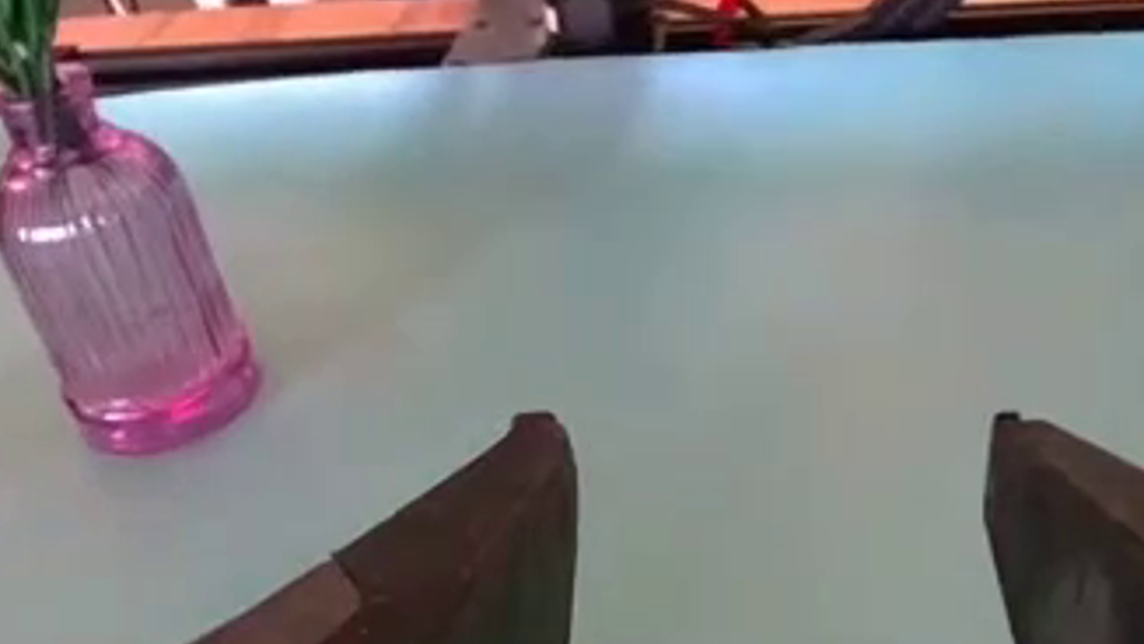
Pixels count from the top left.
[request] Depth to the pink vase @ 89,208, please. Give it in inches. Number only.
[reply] 14.2
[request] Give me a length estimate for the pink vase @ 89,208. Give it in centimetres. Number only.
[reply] 12.3
